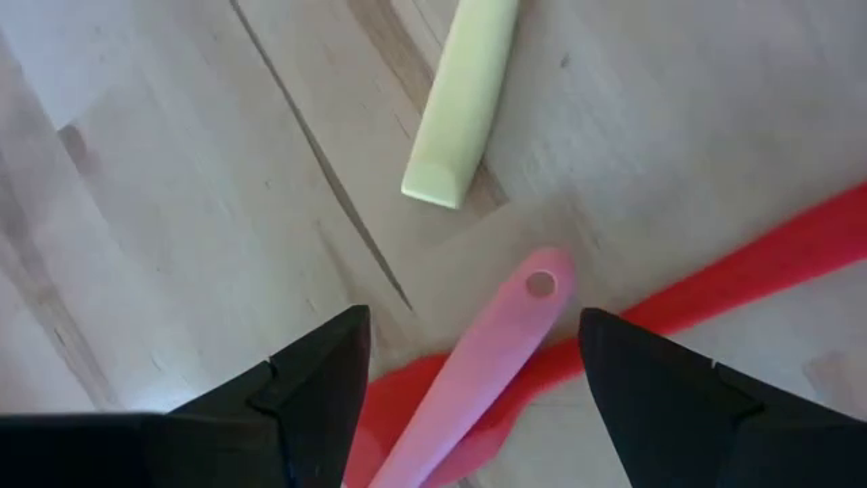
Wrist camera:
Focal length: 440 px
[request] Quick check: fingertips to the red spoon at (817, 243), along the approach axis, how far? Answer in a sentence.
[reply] The forward distance from the fingertips along the tool axis to the red spoon at (817, 243) is 0.5 in.
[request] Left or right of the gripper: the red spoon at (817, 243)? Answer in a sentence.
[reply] To bring the tool in line with the red spoon at (817, 243), nudge it right.
